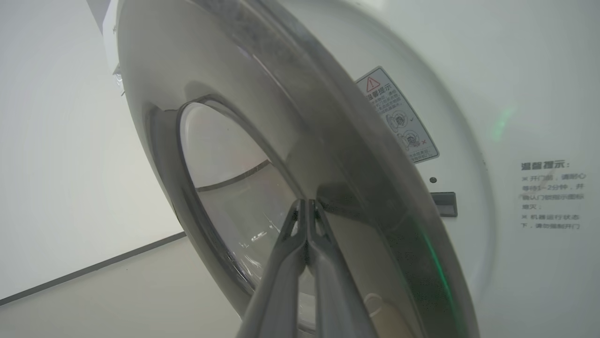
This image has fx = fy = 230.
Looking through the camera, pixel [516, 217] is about 0.153 m away.
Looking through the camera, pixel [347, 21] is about 0.170 m away.
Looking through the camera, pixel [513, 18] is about 0.109 m away.
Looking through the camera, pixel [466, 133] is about 0.158 m away.
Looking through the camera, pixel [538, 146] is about 0.125 m away.
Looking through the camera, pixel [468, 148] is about 0.161 m away.
